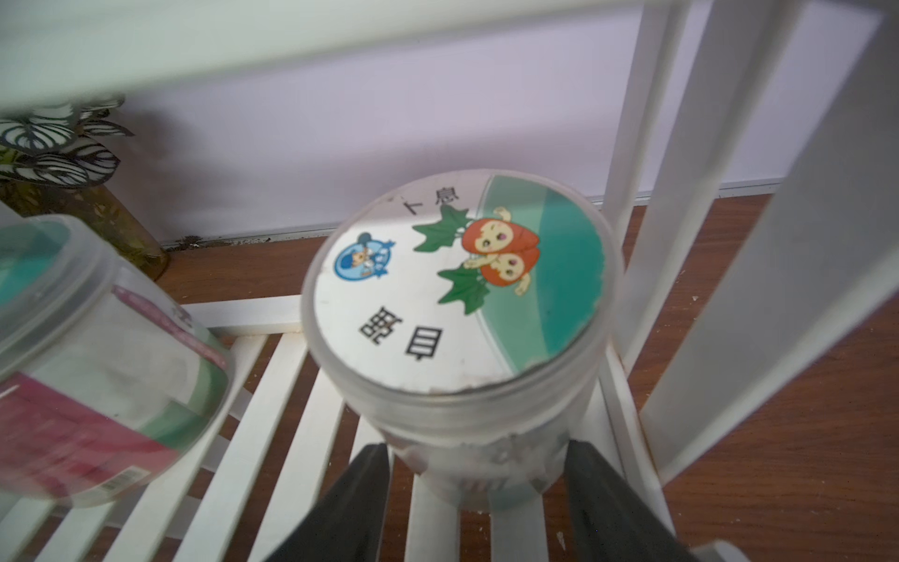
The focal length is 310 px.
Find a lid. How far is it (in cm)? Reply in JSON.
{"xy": [460, 279], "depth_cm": 8.4}
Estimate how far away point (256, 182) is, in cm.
49.0
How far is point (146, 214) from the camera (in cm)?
52.9
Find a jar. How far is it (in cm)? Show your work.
Pixel: (117, 373)
Edge pixels: (116, 252), (116, 497)
Apparent span = 497 − 252 = 245 px
Physical span ≈ 10.1 cm
Distance = focal length × physical span ÷ apparent span = 310 × 10.1 ÷ 245 = 12.8 cm
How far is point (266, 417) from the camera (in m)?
0.17
